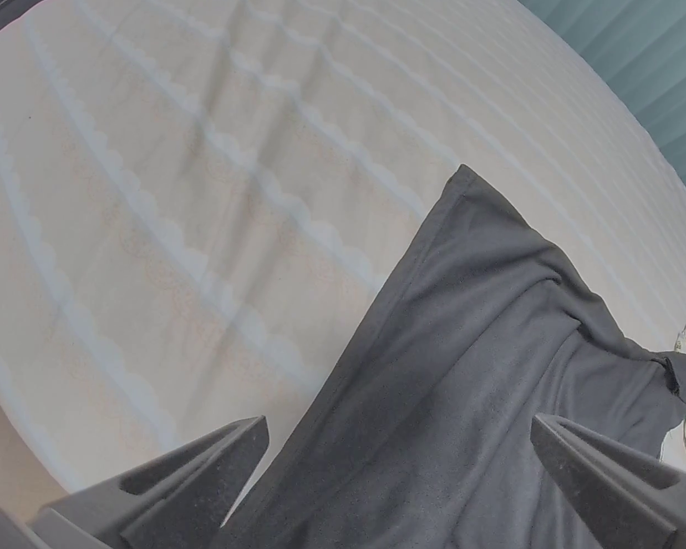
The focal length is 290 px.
Please identify which of the spot at (227, 144) and the spot at (258, 498) is nearest the camera.
Answer:
spot at (258, 498)
How much distance separates the camera from the spot at (569, 112), in cm? Number only.
Answer:
39.3
Is the spot at (535, 74) further back in the scene than the spot at (623, 434)?
Answer:
yes
